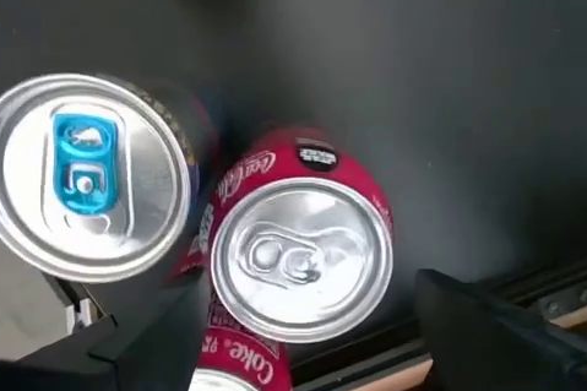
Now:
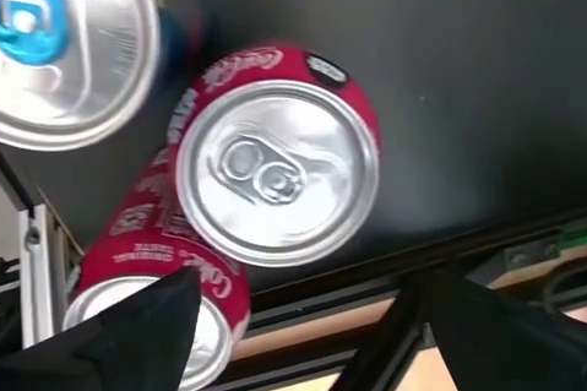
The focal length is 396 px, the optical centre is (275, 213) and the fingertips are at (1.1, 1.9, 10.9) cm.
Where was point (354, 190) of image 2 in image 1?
[373, 257]
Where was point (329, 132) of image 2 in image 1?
[335, 211]
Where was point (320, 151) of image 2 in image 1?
[332, 229]
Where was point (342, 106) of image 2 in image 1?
[339, 186]
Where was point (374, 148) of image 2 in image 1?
[381, 217]
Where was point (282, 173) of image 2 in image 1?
[303, 256]
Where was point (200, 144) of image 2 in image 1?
[226, 249]
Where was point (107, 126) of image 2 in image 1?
[150, 256]
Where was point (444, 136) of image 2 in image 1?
[455, 193]
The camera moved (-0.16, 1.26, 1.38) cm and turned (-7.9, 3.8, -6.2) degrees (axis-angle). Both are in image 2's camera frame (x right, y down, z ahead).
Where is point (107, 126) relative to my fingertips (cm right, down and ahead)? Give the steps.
Same point in image 1: (150, 256)
Lens distortion: small
With the camera's turn undone = (150, 256) rotated by (7.9, -3.8, 6.2) degrees = (120, 186)
Disparity in y = 186 − 126 = 60 px
Pixels from centre = 186 − 213 = -27 px
Depth = (focal length × move down − pixels from centre × move ahead) ÷ disparity = (396 × 1.26 − (-27) × 1.38) ÷ 60 = (498.96 − (-37.26)) ÷ 60 = 536.22 ÷ 60 = 8.9 cm
Right of the camera = (x − centre x) × depth ÷ focal length = (107 − 275) × 8.9 ÷ 396 = -3.8 cm
Down from the camera = (y − centre y) × depth ÷ focal length = (126 − 213) × 8.9 ÷ 396 = -2.0 cm
Offset = (right, down, depth) − fingertips = (-3.8, -2.0, 8.9) − (1.1, 1.9, 10.9) = (-4.9, -3.9, -2.0) cm
Would the fingertips close on that exact spot? no
